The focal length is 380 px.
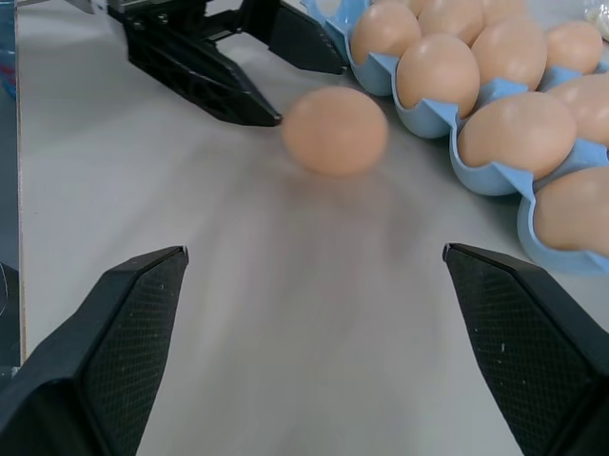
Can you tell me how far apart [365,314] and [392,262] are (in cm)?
2.9

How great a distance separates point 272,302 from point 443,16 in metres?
0.200

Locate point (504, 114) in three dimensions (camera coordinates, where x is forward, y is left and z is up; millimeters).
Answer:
(172, -95, 52)

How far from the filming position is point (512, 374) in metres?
0.072

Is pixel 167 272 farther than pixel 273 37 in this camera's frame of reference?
No

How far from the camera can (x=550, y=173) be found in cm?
17.0

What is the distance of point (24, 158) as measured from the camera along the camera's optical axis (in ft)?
0.570

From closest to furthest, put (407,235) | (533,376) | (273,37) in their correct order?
1. (533,376)
2. (407,235)
3. (273,37)

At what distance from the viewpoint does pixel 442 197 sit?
18.6 centimetres

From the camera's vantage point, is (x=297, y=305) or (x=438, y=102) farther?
(x=438, y=102)

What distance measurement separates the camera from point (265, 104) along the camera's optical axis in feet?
0.554

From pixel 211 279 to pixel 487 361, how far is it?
103mm

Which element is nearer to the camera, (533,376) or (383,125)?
(533,376)

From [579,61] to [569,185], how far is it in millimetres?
113

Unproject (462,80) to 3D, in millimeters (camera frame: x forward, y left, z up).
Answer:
(189, -83, 75)

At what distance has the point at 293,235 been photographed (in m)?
0.166

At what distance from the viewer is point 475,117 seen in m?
0.185

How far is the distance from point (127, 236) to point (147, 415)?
0.098 m

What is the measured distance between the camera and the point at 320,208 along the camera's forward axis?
0.176 meters

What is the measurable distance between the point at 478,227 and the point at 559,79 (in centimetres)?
10.9

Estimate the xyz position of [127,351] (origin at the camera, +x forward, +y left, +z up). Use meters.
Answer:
(0.066, 0.030, -0.022)

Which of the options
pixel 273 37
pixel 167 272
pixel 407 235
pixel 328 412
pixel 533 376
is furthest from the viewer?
pixel 273 37

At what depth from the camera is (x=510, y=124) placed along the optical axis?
0.557ft
